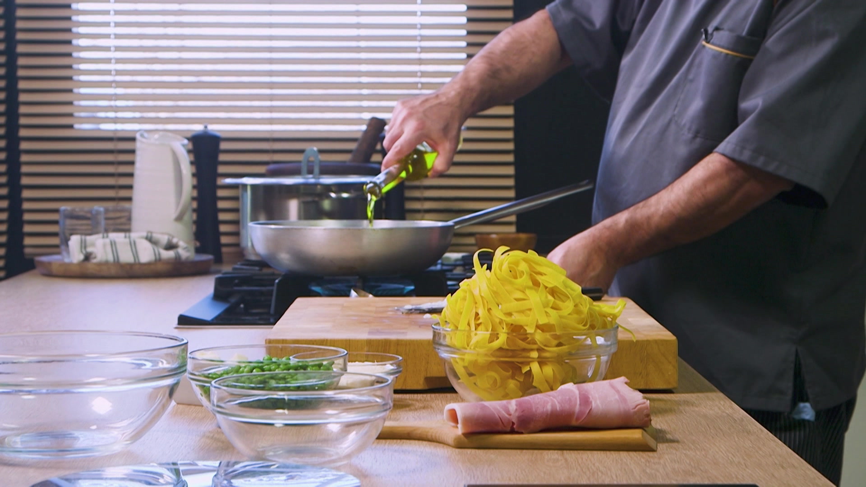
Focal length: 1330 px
front-most of the glass bowl of pasta at pixel (523, 330), the stainless steel frying pan: The glass bowl of pasta
width of the glass bowl of pasta at pixel (523, 330): 0.18 m
the rolled ham slice real-world length: 0.19 m
the stainless steel frying pan major axis length: 0.50 m
physical length of the glass bowl at pixel (521, 360): 0.17 m
spatial distance the rolled ham slice at pixel (556, 410) to the bowl of green peas at pixel (265, 363): 0.29 m
